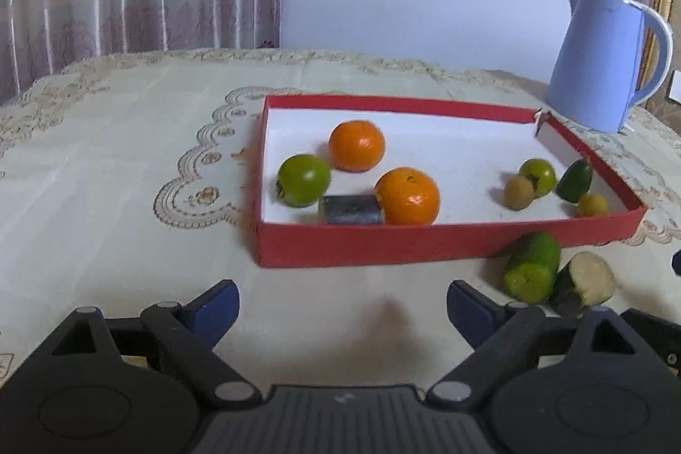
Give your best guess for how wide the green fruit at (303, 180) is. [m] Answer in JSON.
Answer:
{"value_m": 0.036}
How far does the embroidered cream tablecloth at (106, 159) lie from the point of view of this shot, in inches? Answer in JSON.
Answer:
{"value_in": 11.0}
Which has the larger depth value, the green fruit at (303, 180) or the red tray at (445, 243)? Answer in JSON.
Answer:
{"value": "green fruit"}
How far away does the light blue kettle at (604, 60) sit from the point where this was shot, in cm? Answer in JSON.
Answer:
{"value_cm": 44.3}
